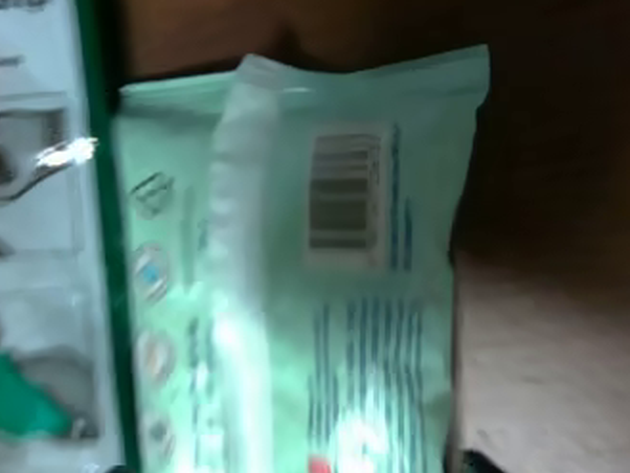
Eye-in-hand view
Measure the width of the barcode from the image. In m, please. Approximately 0.014 m
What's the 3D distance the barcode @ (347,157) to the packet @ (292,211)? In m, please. Approximately 0.015 m
